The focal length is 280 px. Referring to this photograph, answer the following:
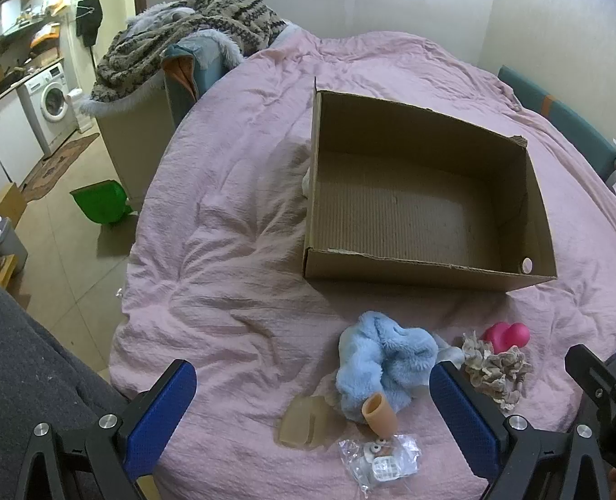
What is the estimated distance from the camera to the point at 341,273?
0.867 feet

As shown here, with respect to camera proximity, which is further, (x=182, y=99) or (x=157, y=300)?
(x=182, y=99)

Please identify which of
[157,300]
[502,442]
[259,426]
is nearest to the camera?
[502,442]

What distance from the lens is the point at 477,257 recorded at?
0.322 meters

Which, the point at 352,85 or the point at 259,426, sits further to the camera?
the point at 352,85

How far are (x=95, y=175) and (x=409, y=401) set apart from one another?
186.4cm

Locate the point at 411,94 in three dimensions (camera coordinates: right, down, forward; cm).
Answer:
(35.5, -55.5, 82.3)

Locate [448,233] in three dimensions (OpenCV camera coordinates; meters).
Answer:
(0.182, -0.025, 0.330)

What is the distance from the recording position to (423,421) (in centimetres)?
19.7

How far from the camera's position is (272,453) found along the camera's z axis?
0.575ft

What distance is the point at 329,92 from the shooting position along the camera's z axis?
0.865ft

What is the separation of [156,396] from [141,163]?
3.000ft

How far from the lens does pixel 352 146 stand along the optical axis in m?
0.343

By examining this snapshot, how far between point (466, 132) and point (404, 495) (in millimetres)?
381

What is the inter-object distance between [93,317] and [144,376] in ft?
2.572

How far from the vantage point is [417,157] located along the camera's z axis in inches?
13.67

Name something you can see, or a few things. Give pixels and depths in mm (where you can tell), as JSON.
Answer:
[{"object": "clear plastic bag", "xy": [380, 459]}, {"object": "washing machine", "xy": [51, 101]}, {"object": "green dustpan", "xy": [101, 203], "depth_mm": 879}, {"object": "fluffy light-blue cloth", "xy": [380, 362], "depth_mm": 200}, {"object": "pink quilt", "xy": [235, 253], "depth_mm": 316}, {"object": "tan tube", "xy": [378, 414], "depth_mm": 164}]

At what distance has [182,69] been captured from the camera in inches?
16.07
